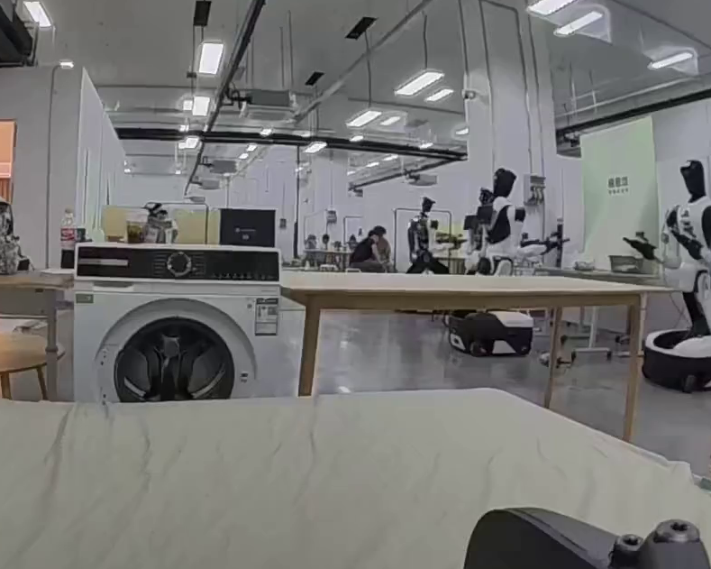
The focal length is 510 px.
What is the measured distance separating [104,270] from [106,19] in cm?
804.9

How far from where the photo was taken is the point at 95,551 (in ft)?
1.283

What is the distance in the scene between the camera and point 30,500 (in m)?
0.447

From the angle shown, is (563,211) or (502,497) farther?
(563,211)

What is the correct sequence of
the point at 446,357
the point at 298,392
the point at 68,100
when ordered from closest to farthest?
the point at 298,392 → the point at 446,357 → the point at 68,100

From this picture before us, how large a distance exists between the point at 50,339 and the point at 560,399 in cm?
296.9

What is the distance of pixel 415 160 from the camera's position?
845.3 centimetres

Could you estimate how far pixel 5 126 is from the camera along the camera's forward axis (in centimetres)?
521.0

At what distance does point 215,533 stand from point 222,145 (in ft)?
26.797

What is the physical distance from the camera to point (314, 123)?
28.660 ft

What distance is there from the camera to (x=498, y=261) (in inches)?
177.37

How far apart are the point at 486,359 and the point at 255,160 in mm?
5302

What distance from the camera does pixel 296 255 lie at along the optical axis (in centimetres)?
819.5

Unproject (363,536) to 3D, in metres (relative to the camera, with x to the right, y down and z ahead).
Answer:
(0.023, 0.257, 0.498)

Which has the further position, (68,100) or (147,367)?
(68,100)

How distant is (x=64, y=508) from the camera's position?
1.482 ft

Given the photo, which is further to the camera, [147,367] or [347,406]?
[147,367]

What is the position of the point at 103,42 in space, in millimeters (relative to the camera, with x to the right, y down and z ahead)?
(-4013, -4159, 7255)

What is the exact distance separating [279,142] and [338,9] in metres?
2.801

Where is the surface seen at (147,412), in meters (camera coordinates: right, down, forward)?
(-0.337, 0.220, 0.790)

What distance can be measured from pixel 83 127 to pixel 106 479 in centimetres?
656.6

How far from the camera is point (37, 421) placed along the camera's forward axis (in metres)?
0.674

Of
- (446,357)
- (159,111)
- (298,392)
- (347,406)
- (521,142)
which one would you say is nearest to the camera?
(347,406)
